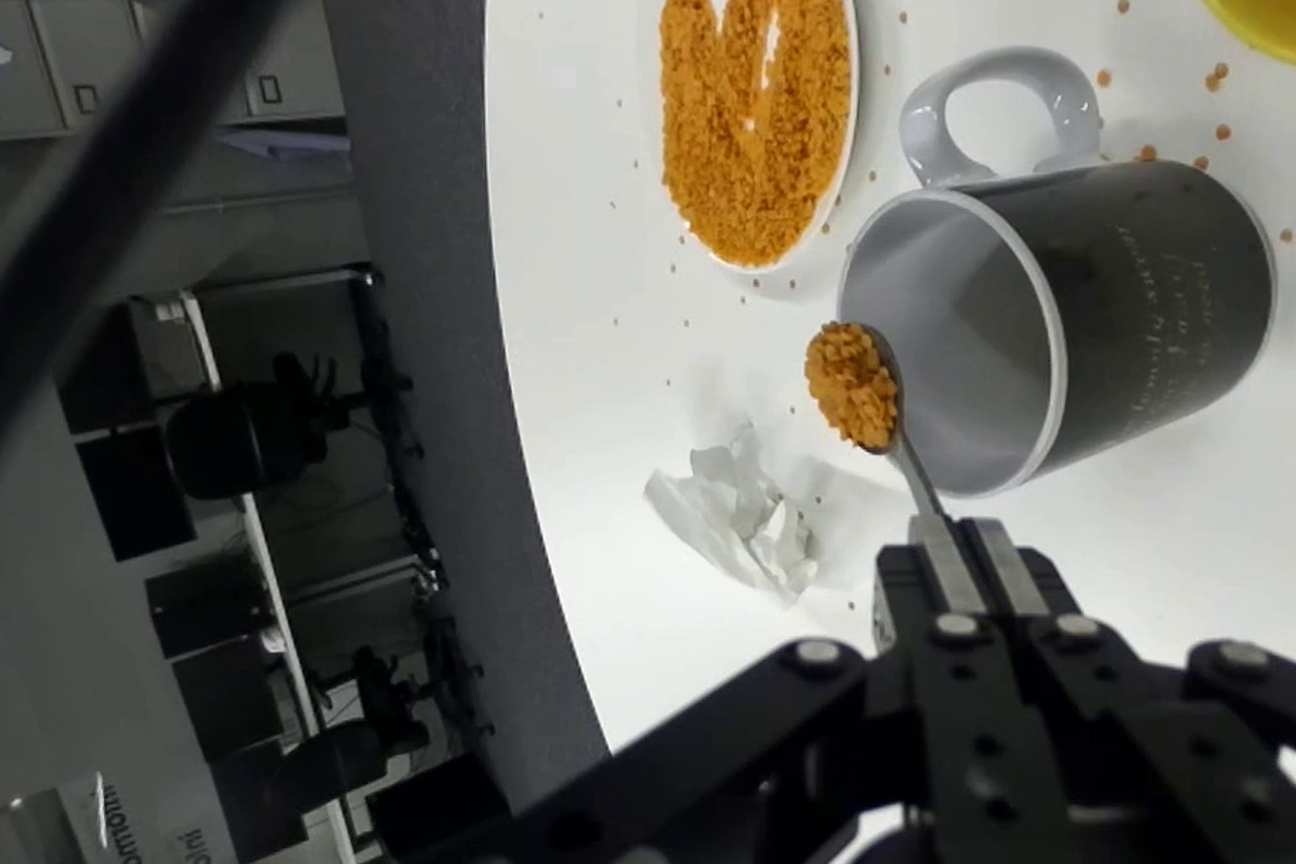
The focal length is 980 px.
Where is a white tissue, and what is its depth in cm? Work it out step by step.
Pixel: (727, 512)
Edge pixels: (692, 451), (774, 594)
Span in the image = √((774 - 692)² + (594 - 451)²) = 165 px
Real span ≈ 9.3 cm
Distance from the camera = focal length × real span / span in the image = 980 × 9.3 / 165 = 55.2 cm
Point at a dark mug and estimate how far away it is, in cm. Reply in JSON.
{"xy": [1062, 288], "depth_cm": 24.1}
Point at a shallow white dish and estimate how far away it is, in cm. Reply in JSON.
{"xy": [650, 110], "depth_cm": 55.9}
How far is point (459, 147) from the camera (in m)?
3.010
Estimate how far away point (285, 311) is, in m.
4.297
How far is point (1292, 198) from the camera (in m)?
0.281
